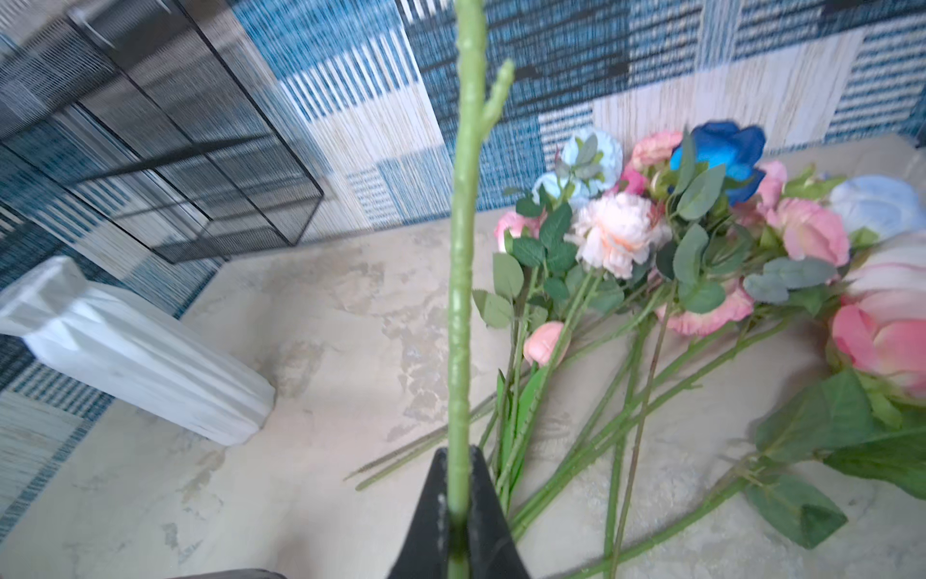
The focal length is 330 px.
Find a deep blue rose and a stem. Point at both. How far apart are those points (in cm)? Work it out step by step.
Deep blue rose: pixel (728, 145), depth: about 25.9 cm
Stem: pixel (647, 391), depth: about 27.4 cm
Offset in the image plane: about 19.6 cm
Depth offset = 27.4 - 25.9 = 1.5 cm
Distance = sqrt(offset in the image plane^2 + depth offset^2) = sqrt(19.6^2 + 1.5^2) = 19.7 cm
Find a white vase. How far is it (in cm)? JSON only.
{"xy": [94, 332], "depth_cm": 27.6}
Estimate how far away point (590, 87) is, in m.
0.41
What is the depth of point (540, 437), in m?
0.29
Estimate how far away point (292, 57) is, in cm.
45.2
